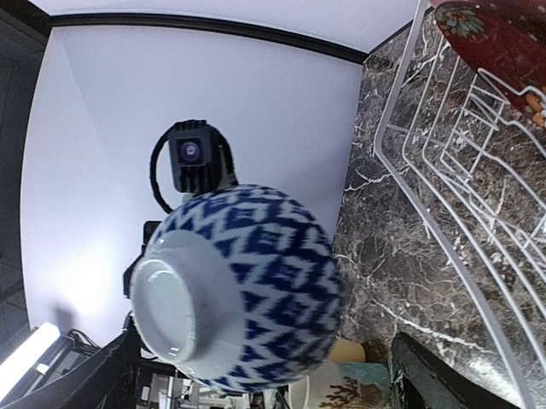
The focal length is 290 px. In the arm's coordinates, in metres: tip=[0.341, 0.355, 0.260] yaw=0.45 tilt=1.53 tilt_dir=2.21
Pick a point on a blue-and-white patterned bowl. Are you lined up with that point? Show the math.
Blue-and-white patterned bowl: pixel (235, 285)
Going straight down, the gripper lands at: (505, 342)
Gap right in the image ~ 0.008 m (as if seen from straight overhead; perspective puts the point's pixel left of the landing spot)
Gap up in the image ~ 0.023 m
Image right, in the arm's axes = (cos(yaw), sin(yaw)) = (cos(0.45), sin(0.45)) = (0.900, 0.435)
Image up, in the arm's axes = (-sin(yaw), cos(yaw)) = (-0.435, 0.900)
Move = gap right * image right + gap up * image up = 0.008 * (0.900, 0.435) + 0.023 * (-0.435, 0.900) = (-0.003, 0.024) m
Target = tip + move = (0.341, 0.355) + (-0.003, 0.024) = (0.338, 0.379) m
Distance to move = sqrt((-0.003)**2 + 0.024**2) = 0.024 m
Lined up (within 0.02 m)? 0.024 >= 0.02, so no
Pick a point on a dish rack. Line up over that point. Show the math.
Dish rack: pixel (491, 238)
Going straight down, the gripper lands at: (505, 342)
Gap right in the image ~ -0.023 m
Gap up in the image ~ 0.133 m
Image right, in the arm's axes = (cos(yaw), sin(yaw)) = (cos(0.45), sin(0.45)) = (0.900, 0.435)
Image up, in the arm's axes = (-sin(yaw), cos(yaw)) = (-0.435, 0.900)
Move = gap right * image right + gap up * image up = -0.023 * (0.900, 0.435) + 0.133 * (-0.435, 0.900) = (-0.079, 0.110) m
Target = tip + move = (0.341, 0.355) + (-0.079, 0.110) = (0.262, 0.465) m
Distance to move = sqrt((-0.079)**2 + 0.110**2) = 0.135 m
Lined up before the move (within 0.02 m)? 0.135 >= 0.02, so no
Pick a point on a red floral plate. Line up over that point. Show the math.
Red floral plate: pixel (497, 44)
Going straight down, the gripper lands at: (505, 342)
Gap right in the image ~ 0.142 m (as if seen from straight overhead; perspective puts the point's pixel left of the landing spot)
Gap up in the image ~ 0.150 m
Image right, in the arm's axes = (cos(yaw), sin(yaw)) = (cos(0.45), sin(0.45)) = (0.900, 0.435)
Image up, in the arm's axes = (-sin(yaw), cos(yaw)) = (-0.435, 0.900)
Move = gap right * image right + gap up * image up = 0.142 * (0.900, 0.435) + 0.150 * (-0.435, 0.900) = (0.063, 0.197) m
Target = tip + move = (0.341, 0.355) + (0.063, 0.197) = (0.404, 0.552) m
Distance to move = sqrt(0.063**2 + 0.197**2) = 0.207 m
Lined up before the move (within 0.02 m)? 0.207 >= 0.02, so no
